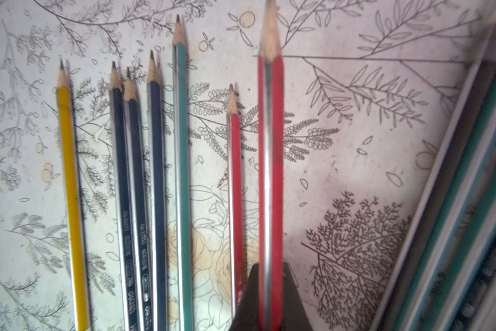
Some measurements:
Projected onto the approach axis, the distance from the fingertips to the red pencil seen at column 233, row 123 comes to 3.4cm.
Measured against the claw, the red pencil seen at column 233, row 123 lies left.
